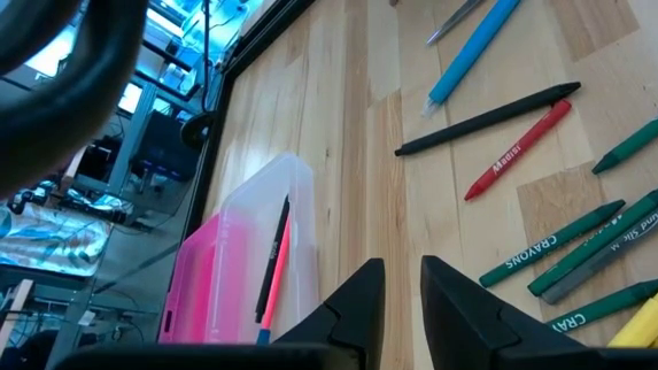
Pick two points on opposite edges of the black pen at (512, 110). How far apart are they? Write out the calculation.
Physical span ≈ 14.2 cm
Opposite edges: (397, 155), (580, 84)
Span in pixels = √((580 − 397)² + (155 − 84)²) = 196 px
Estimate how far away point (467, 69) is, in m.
0.30
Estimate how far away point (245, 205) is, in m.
0.45
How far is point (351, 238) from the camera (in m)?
0.33
